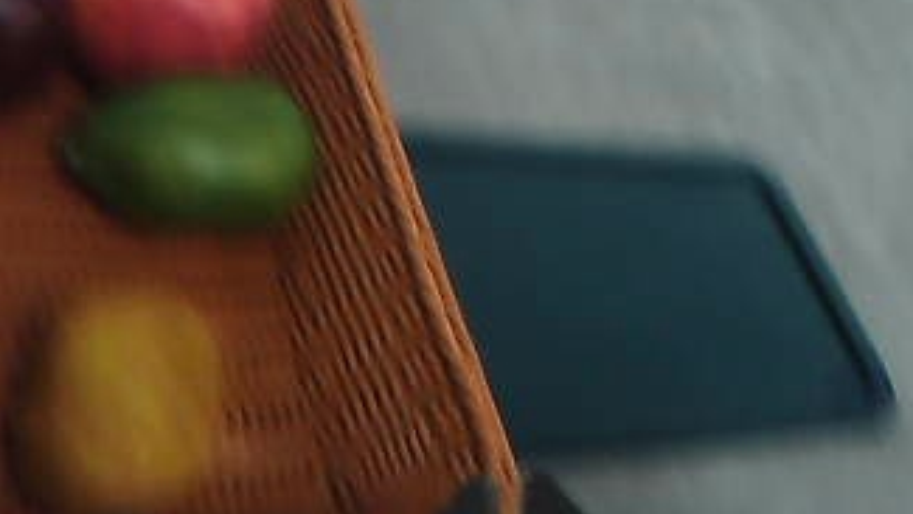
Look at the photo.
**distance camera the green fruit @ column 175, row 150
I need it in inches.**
approximately 16.2 in

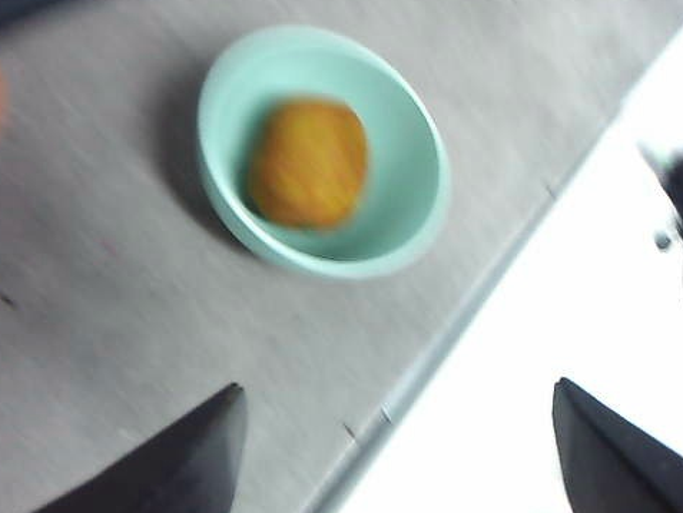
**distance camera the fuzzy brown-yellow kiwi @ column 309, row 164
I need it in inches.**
approximately 11.9 in

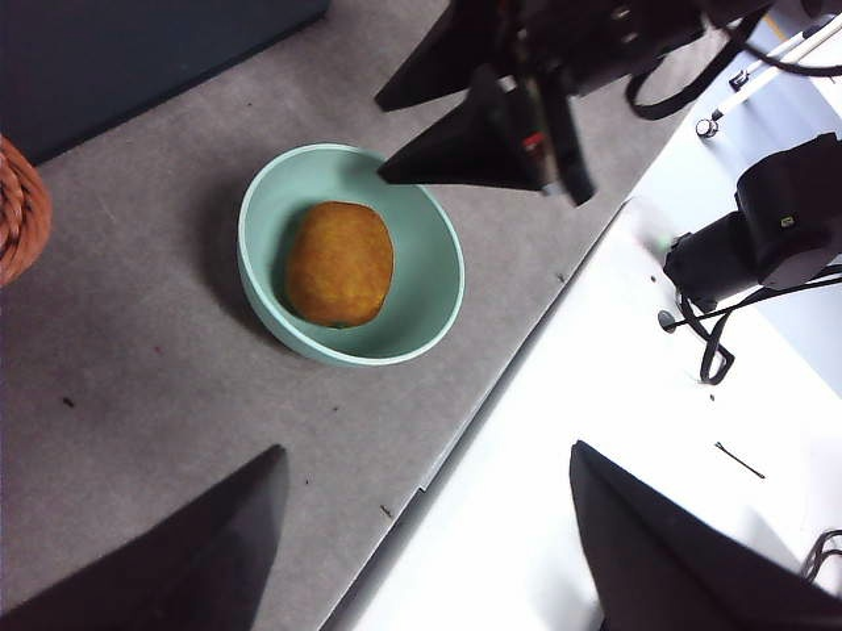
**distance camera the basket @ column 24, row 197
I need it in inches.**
approximately 8.7 in

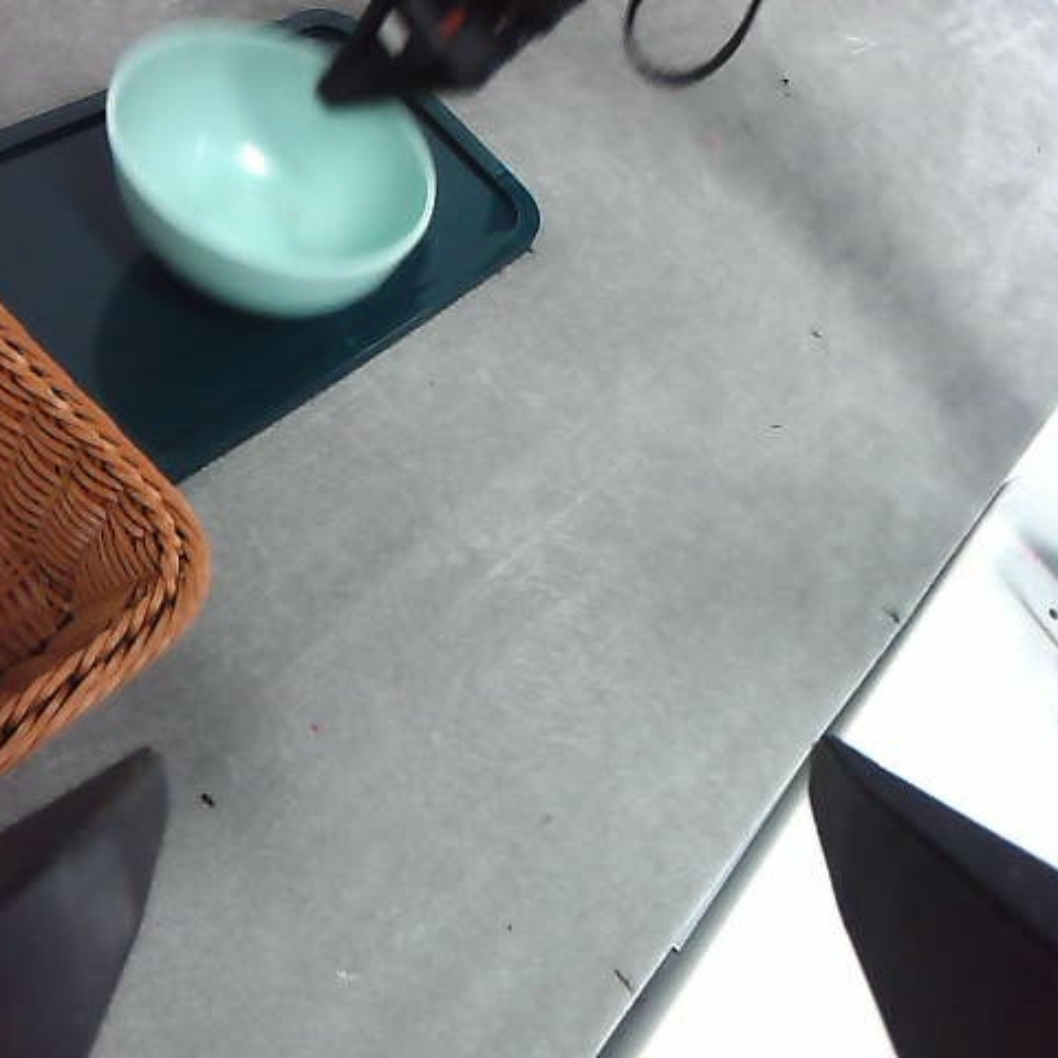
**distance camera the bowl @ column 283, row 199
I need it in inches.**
approximately 17.3 in

